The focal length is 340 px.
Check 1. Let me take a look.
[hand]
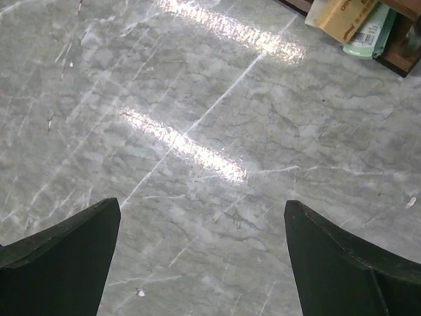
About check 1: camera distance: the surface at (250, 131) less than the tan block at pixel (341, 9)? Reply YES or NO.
NO
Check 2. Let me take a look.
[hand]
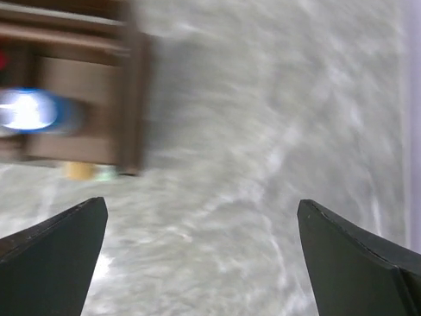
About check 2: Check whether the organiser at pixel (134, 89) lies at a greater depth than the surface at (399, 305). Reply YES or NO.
YES
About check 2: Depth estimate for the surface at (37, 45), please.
roughly 0.24 m
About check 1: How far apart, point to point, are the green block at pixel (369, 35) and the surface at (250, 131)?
roughly 0.11 m
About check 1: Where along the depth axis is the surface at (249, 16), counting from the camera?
roughly 0.27 m
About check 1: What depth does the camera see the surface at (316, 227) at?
roughly 0.10 m
